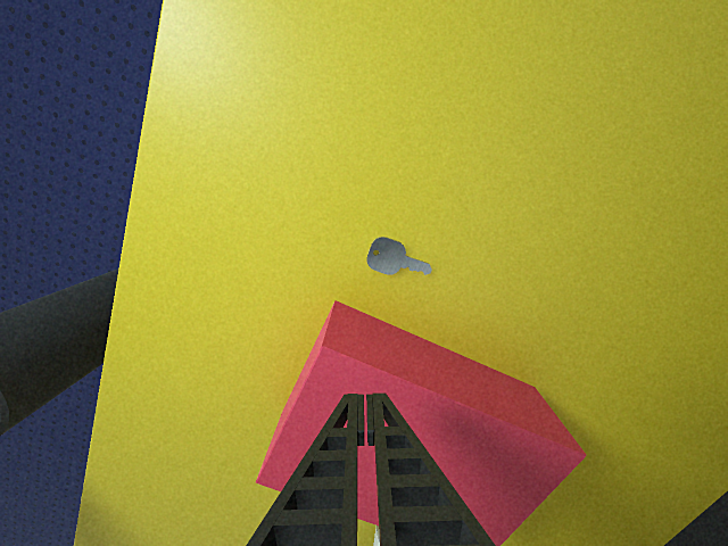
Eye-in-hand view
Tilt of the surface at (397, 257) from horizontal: 1 degree
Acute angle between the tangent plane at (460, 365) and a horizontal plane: 90 degrees
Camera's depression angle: 72 degrees
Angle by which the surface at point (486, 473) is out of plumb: 90 degrees
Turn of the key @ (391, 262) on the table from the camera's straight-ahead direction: 76 degrees
